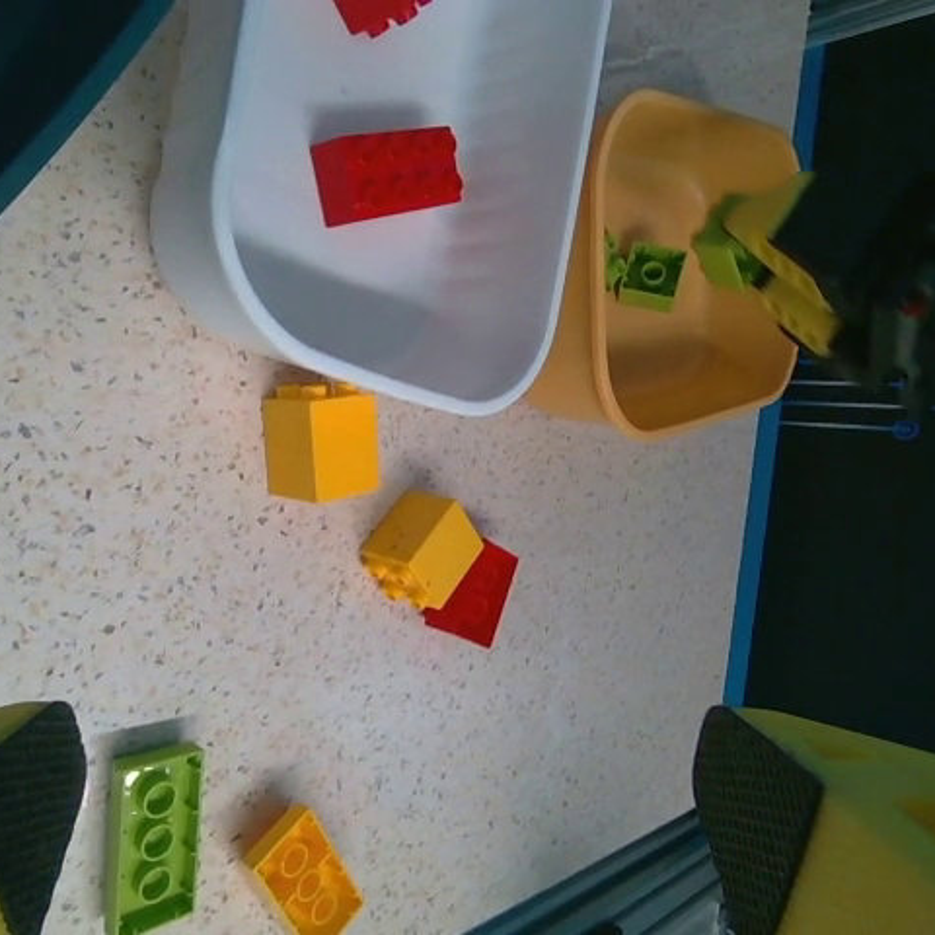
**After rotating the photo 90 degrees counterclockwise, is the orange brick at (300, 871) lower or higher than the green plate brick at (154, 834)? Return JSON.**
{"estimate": "higher"}

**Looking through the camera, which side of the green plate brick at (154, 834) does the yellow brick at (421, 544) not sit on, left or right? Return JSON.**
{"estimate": "left"}

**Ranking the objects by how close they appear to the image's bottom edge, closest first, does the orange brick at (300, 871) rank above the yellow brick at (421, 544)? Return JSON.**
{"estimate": "yes"}

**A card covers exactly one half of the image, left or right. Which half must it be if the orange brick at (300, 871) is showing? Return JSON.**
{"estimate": "right"}

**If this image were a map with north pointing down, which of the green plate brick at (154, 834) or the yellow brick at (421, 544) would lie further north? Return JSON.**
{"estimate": "the green plate brick"}

